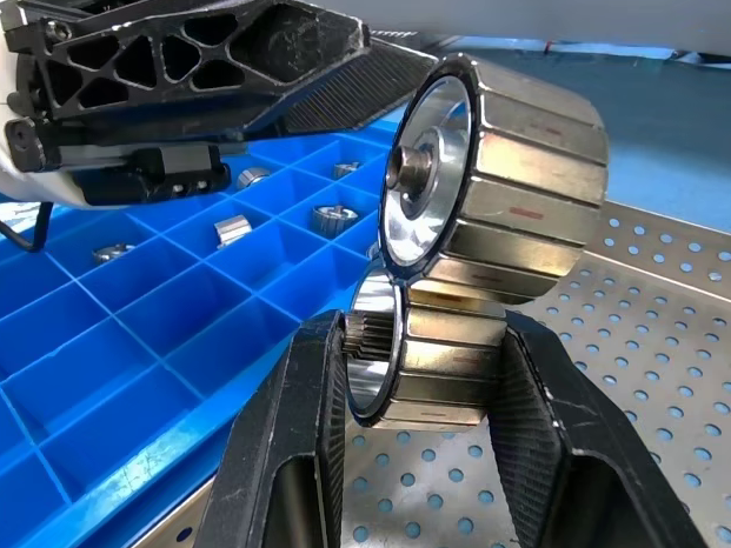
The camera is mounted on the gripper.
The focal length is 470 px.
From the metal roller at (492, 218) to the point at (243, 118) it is 2 in.
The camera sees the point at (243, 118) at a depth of 4 in.
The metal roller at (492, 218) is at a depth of 3 in.
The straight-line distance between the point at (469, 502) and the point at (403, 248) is 6 in.
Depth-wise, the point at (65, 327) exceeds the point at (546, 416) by 7 in.
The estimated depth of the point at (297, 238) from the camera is 12 in.
